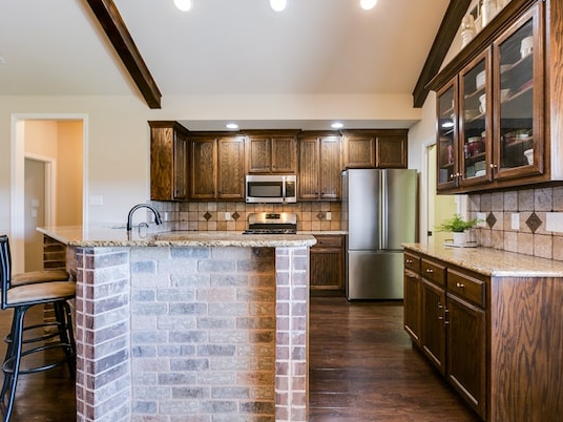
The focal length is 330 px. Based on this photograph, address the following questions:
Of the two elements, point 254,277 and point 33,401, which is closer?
point 254,277

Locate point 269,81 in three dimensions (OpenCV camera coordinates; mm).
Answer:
(-135, -1521, 3831)

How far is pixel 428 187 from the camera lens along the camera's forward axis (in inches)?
159

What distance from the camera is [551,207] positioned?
1.93m

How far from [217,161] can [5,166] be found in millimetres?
2544

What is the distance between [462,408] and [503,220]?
135cm

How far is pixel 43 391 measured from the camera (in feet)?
7.36

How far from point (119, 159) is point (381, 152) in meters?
3.44

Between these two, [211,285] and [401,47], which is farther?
[401,47]

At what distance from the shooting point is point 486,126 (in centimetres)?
203

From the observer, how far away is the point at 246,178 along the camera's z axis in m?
4.66

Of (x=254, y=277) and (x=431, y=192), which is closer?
(x=254, y=277)

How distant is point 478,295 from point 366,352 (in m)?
1.28

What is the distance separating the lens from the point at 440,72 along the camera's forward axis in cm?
264

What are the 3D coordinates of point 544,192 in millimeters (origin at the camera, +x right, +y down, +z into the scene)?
(1671, -117, 1993)

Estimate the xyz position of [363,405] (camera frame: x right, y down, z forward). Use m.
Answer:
(0.51, 1.20, 1.99)

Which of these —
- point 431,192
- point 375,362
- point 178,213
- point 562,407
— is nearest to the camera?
point 562,407

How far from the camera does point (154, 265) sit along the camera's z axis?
6.01 feet

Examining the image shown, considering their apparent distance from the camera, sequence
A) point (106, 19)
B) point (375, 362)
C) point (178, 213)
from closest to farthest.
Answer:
point (375, 362), point (106, 19), point (178, 213)

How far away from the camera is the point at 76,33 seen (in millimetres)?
3283

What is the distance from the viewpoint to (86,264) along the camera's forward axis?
5.59ft

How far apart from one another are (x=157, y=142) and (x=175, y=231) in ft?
4.72

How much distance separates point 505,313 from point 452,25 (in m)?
2.75
